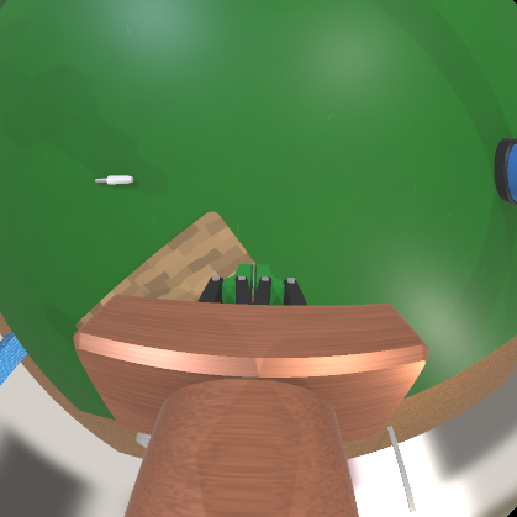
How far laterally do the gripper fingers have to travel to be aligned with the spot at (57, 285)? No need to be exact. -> Left 290 millimetres.
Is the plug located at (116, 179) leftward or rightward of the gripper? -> Left.
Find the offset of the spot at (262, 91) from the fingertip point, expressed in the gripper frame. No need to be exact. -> Right 6 millimetres / up 146 millimetres / forward 47 millimetres.
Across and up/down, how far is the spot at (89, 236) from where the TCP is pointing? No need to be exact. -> Left 190 millimetres / up 16 millimetres.
